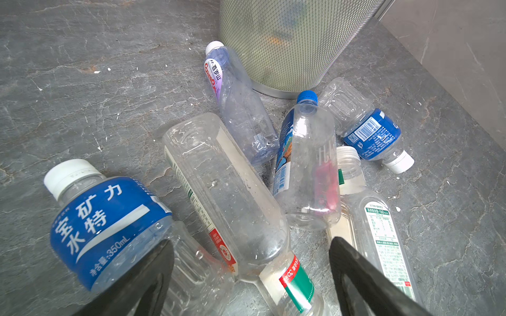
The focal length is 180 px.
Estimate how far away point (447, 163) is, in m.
0.356
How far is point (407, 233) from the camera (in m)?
0.251
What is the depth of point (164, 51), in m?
0.287
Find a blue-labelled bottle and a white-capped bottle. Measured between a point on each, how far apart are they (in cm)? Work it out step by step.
Blue-labelled bottle: pixel (113, 221), depth ≈ 11.6 cm
White-capped bottle: pixel (368, 131), depth ≈ 25.8 cm
Difference in the image plane ≈ 26.7 cm
Depth difference = 25.8 - 11.6 = 14.2 cm
Straight-line distance = √(difference in the image plane² + depth difference²) = √(26.7² + 14.2²) = 30.2 cm
